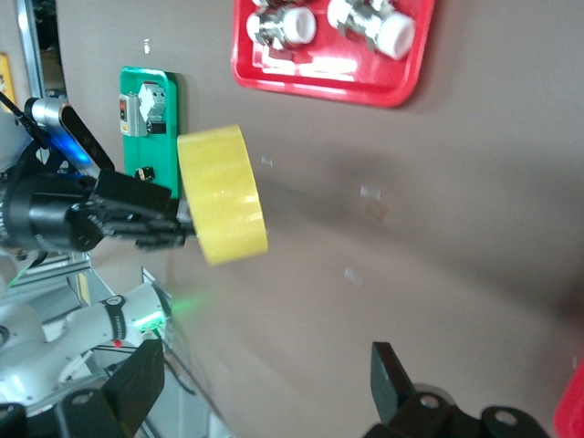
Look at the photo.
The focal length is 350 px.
Operator: Estimate how far the surface at x=119, y=282 lies from the surface at x=276, y=191 in the physical scene. In cm, please. Leave out the unit.
Robot: 99.1
Operator: is the surface at x=290, y=71 more distant from the lens than the surface at x=70, y=171
(Y/N)
Robot: Y
Operator: How far is the surface at x=276, y=191 from where the picture was taken (cm)? Leave out the unit.
Robot: 60.6
Operator: Figure out whether the surface at x=266, y=197 or the surface at x=153, y=203 is nearer the camera.
Robot: surface at x=153, y=203
Operator: What's the depth to the surface at x=73, y=72 (cm)? Leave out the unit.
Robot: 122.6
Operator: What distance separates the surface at x=119, y=282 from the camera (cm)? Leave out the unit.
Robot: 132.2
Operator: Any idea how far the surface at x=266, y=197 is from the surface at x=153, y=203 (cm)? Leave out the unit.
Robot: 30.7
